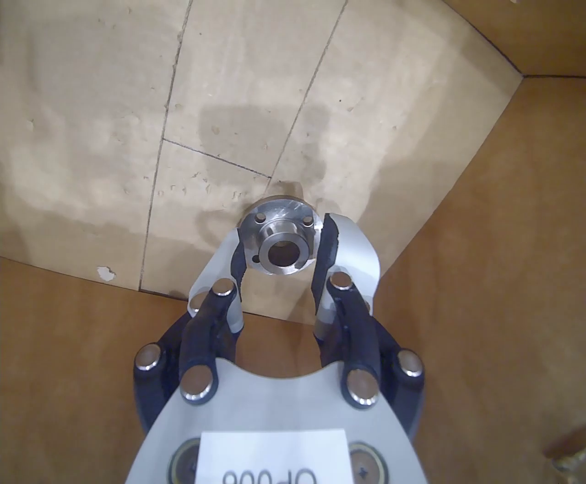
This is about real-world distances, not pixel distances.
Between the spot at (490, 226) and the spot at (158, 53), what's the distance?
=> about 18.8 cm
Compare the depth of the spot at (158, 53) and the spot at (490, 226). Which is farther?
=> the spot at (490, 226)
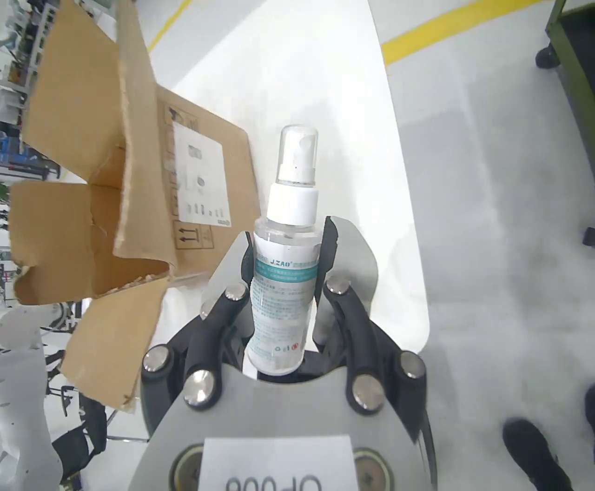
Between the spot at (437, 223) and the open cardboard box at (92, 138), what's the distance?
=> about 90.8 cm
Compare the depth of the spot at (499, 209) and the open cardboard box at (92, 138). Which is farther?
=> the spot at (499, 209)
